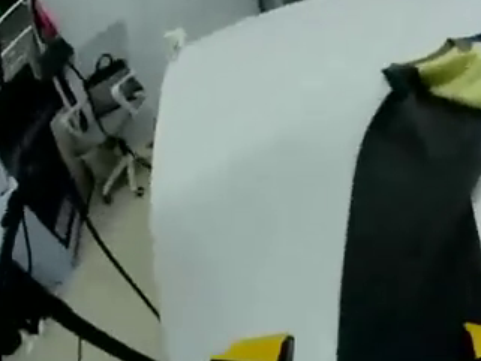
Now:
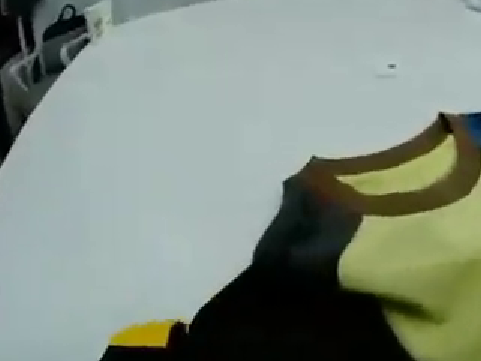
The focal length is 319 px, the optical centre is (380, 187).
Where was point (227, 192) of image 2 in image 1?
[341, 85]
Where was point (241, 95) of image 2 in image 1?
[326, 54]
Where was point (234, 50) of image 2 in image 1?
[303, 38]
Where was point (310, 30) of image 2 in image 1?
[347, 18]
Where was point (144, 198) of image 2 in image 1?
[296, 98]
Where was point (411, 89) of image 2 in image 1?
[420, 34]
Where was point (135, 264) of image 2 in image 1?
[305, 115]
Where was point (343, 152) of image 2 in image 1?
[392, 63]
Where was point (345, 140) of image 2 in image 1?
[391, 59]
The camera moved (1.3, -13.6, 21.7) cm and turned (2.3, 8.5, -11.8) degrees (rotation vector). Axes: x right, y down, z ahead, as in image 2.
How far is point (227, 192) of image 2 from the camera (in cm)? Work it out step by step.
Match in image 1: (341, 85)
Lens distortion: too large to triangulate
Estimated depth ≈ 18.6 cm
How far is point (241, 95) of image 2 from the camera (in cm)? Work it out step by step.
Match in image 1: (326, 54)
Lens distortion: too large to triangulate
Estimated depth ≈ 27.6 cm
